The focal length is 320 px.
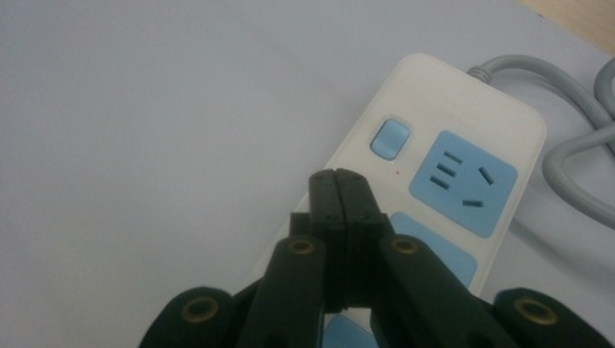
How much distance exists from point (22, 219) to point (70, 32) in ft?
0.36

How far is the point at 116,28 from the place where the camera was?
0.18 meters

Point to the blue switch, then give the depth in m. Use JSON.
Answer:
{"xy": [390, 138], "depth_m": 0.130}

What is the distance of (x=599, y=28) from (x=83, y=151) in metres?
0.31

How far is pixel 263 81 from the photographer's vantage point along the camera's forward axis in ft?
0.57

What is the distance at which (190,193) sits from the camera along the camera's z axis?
15.0cm

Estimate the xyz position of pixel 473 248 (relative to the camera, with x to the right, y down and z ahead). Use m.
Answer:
(0.061, 0.027, 0.114)

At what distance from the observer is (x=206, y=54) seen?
0.588 ft

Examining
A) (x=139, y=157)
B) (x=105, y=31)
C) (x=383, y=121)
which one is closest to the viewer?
(x=383, y=121)

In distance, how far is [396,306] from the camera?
0.06 meters

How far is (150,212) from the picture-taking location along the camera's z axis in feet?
0.48

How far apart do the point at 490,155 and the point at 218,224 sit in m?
0.12

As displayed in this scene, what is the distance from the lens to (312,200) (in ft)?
0.28

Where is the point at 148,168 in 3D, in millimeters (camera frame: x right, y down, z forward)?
(-77, -2, 153)

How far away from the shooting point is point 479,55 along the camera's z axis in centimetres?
18.6

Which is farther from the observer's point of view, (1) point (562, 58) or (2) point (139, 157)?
(1) point (562, 58)

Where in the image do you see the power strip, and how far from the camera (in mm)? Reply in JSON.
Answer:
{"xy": [443, 180], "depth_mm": 123}

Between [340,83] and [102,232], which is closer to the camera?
[102,232]

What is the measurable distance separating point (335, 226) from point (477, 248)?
6.8cm
